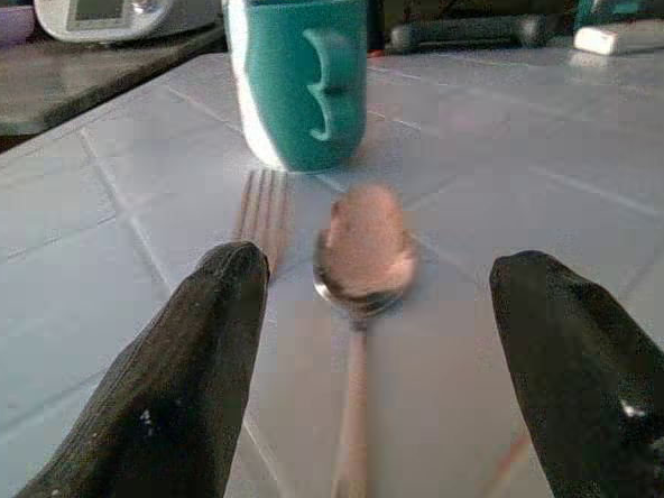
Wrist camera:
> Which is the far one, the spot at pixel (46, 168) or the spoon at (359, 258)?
The spot at pixel (46, 168) is more distant.
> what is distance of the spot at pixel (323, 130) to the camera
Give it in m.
That's 0.246 meters.
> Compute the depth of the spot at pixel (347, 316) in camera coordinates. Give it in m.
0.169 meters or so.
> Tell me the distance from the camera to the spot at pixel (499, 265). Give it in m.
Roughly 0.102 meters from the viewpoint.
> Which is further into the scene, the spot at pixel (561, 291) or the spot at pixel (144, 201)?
The spot at pixel (144, 201) is deeper.
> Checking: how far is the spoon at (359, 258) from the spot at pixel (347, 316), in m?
Around 0.025 meters, point to point.
